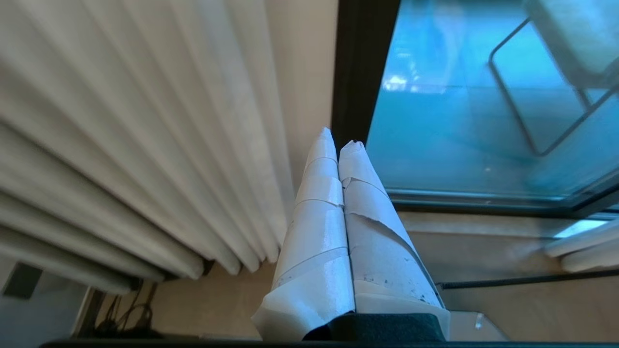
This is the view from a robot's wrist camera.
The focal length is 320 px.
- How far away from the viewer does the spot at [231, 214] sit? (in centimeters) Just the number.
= 81.8
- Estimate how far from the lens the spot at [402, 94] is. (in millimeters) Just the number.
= 863
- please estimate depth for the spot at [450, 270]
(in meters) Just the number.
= 1.292
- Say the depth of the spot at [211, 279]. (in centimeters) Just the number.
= 130.0
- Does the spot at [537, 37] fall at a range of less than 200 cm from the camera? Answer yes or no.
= yes
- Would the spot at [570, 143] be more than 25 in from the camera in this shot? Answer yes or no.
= yes
